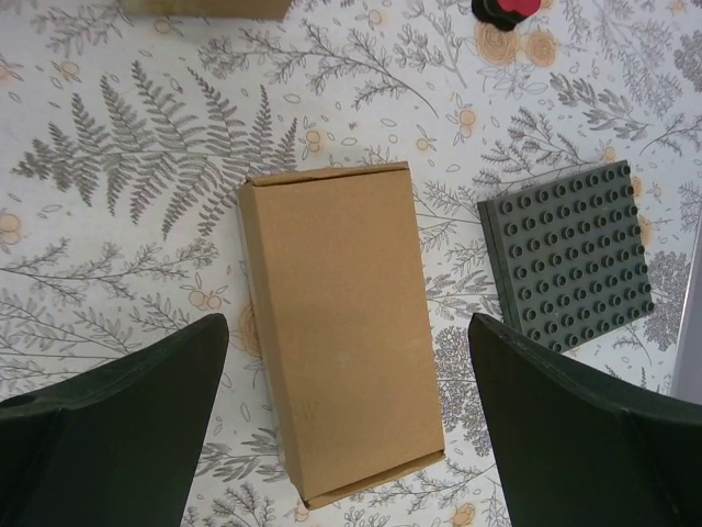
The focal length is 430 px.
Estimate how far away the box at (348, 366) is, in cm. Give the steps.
True span ≈ 17.9 cm
Endpoints: (322, 170), (365, 487)
Span in the image = sqrt((365 - 322)^2 + (487 - 170)^2) = 320 px
Depth = focal length * true span / span in the image = 430 * 17.9 / 320 = 24.1 cm
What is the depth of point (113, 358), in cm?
24.9
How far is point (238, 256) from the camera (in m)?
0.268
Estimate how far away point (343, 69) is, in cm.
28.3
